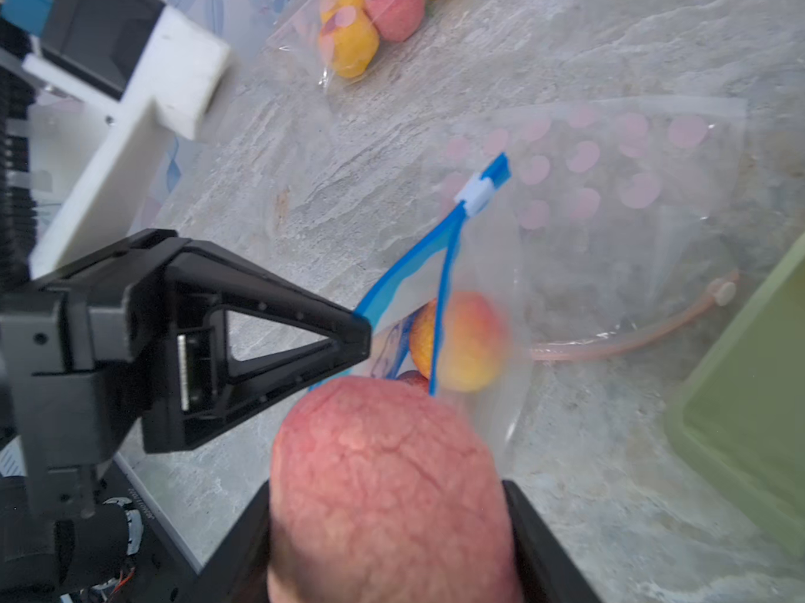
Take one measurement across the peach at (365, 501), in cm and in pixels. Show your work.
Actual span ≈ 4.7 cm
Edges: (270, 501), (505, 501)
Span in pixels = 505 - 270 = 235 px
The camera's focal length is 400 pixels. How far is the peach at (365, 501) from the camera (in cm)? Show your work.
Depth = focal length × actual span / span in pixels = 400 × 4.7 / 235 = 8.0 cm
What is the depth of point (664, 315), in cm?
28.2
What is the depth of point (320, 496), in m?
0.07
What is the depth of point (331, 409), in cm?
8.2
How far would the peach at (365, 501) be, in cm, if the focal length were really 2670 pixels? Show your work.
Depth = focal length × actual span / span in pixels = 2670 × 4.7 / 235 = 53.4 cm
